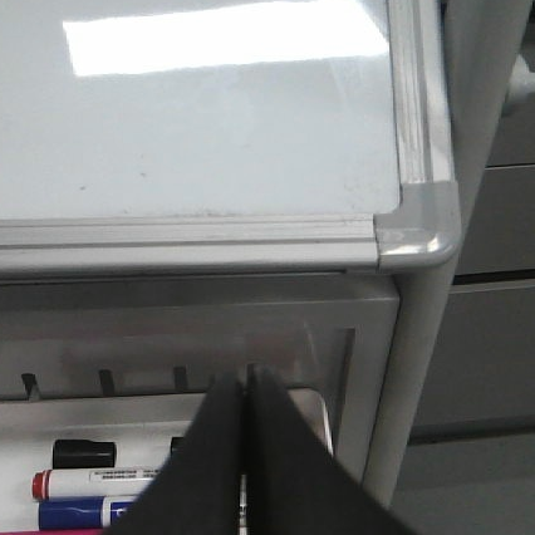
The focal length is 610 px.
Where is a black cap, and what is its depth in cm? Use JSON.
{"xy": [84, 452], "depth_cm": 32.8}
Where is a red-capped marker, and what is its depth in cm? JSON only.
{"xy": [92, 484], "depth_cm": 31.3}
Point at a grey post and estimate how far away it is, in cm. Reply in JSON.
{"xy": [416, 340], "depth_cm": 29.8}
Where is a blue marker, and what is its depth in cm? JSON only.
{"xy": [87, 513], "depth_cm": 30.2}
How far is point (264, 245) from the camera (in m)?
0.221
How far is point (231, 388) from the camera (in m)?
0.104
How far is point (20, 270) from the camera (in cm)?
21.8
